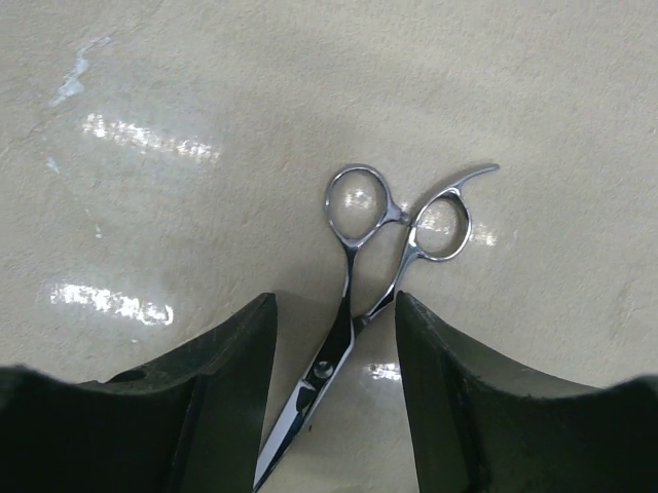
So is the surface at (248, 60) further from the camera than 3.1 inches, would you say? Yes
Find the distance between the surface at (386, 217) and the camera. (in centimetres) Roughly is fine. About 15 centimetres
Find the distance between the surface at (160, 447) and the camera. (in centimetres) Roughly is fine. About 6 centimetres
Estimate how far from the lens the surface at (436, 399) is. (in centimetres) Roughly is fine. About 8 centimetres
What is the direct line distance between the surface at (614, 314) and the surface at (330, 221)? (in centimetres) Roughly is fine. About 12 centimetres
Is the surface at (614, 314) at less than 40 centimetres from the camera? Yes
